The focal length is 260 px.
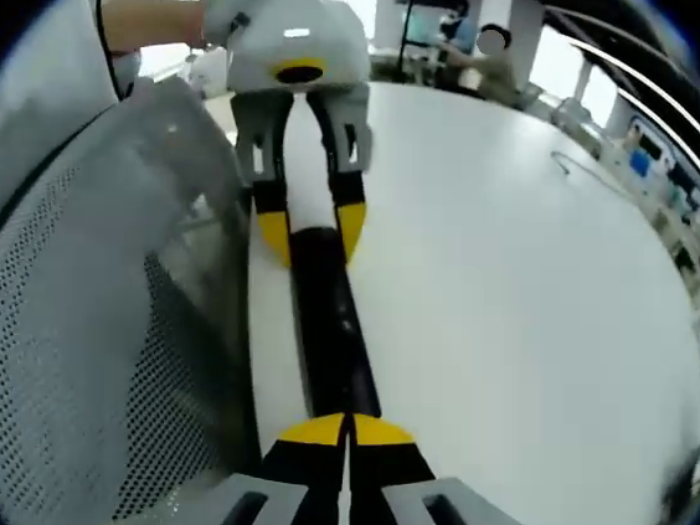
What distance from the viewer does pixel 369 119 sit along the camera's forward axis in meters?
0.41

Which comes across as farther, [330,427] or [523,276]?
[523,276]

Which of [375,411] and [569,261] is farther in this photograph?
[569,261]

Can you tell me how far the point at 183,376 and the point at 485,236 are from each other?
291 mm

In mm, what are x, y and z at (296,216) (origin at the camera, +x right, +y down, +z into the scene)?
(-50, -43, 238)

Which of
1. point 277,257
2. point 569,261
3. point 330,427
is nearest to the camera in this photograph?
point 330,427

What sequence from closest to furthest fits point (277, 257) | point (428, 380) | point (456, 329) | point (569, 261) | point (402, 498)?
point (402, 498) < point (428, 380) < point (456, 329) < point (277, 257) < point (569, 261)

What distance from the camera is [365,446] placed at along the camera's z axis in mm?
69

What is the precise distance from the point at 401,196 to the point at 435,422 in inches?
8.42

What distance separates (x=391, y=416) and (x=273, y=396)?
0.07 m

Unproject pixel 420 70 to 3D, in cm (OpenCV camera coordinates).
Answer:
(56.9, -157.9, 166.3)

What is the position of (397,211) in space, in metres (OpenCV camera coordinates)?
(0.047, -0.050, 0.252)

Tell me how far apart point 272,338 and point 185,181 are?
0.18 metres

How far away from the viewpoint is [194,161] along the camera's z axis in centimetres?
21.6

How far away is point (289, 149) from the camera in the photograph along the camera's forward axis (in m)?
0.32

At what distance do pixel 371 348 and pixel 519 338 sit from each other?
12.2 cm

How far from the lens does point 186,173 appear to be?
21.2cm

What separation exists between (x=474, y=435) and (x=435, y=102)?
0.69 meters

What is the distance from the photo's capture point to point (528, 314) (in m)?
0.19

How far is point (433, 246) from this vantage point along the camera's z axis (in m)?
0.23

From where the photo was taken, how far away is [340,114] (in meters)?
0.15

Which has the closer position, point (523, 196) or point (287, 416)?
point (287, 416)

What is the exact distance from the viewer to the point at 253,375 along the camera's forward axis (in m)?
0.15
